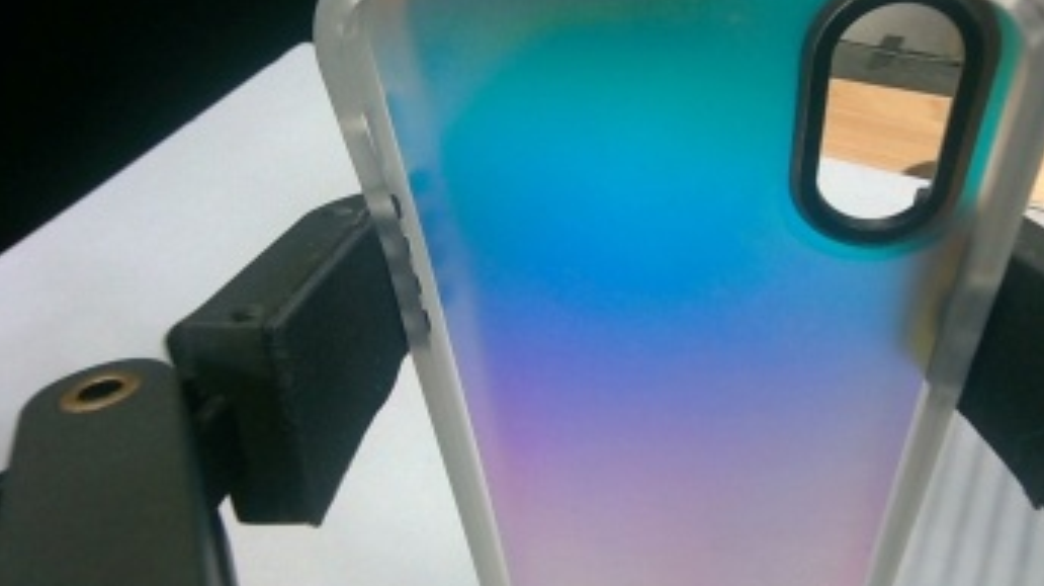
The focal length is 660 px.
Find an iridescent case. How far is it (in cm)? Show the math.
Location: (684, 341)
Opposite edges: (393, 265), (1003, 265)
Size in pixels = 1003 - 393 = 610 px
True size ~ 7.6 cm
Distance from the camera = focal length * true size / size in pixels = 660 * 7.6 / 610 = 8.2 cm
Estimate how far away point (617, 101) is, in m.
0.07
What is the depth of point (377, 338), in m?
0.09
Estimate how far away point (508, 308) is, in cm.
9.0
